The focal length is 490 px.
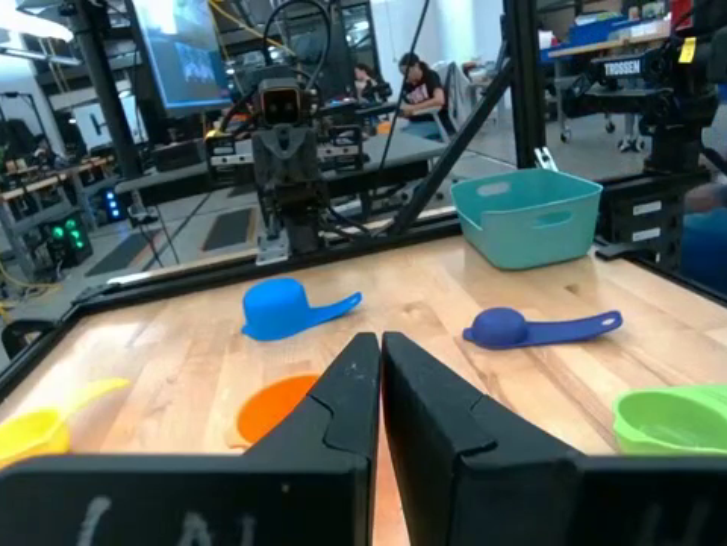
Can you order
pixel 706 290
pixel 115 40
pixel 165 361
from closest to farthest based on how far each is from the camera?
pixel 706 290 < pixel 165 361 < pixel 115 40

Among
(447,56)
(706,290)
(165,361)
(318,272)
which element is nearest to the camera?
(706,290)

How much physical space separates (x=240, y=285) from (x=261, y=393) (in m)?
0.398

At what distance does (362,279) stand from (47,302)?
370.2 centimetres

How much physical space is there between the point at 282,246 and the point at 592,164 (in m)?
3.569

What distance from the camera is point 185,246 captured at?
12.856 ft

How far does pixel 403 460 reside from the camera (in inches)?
3.39

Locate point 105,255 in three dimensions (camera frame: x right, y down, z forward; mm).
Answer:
(-2460, -166, 4515)

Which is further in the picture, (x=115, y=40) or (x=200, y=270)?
(x=115, y=40)

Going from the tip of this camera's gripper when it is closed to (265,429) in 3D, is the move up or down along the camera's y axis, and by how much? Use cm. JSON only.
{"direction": "down", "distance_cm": 8.9}

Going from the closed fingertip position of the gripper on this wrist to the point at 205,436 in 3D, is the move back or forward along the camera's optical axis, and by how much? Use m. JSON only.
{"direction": "forward", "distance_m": 0.288}

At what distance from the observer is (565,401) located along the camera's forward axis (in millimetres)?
365

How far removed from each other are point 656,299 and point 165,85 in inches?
40.60

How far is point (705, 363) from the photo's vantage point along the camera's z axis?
0.378 m

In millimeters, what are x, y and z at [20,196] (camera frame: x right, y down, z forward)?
(-3141, -701, 4280)

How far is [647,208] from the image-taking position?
784 millimetres

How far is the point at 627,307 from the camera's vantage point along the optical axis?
18.84 inches

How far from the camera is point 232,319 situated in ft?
2.029

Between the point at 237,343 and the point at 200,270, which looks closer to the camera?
the point at 237,343

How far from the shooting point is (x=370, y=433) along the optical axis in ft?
0.212

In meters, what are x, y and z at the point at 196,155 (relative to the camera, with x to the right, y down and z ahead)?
(-0.395, -0.276, 1.134)

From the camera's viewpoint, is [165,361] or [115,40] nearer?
[165,361]

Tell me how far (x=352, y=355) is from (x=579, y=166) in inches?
161.79

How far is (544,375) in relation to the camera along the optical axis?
39.9 centimetres

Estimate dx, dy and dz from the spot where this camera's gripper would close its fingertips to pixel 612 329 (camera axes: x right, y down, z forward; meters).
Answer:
(0.208, 0.028, 0.319)

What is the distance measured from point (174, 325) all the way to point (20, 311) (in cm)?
361.7

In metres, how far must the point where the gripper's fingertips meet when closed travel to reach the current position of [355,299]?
0.465
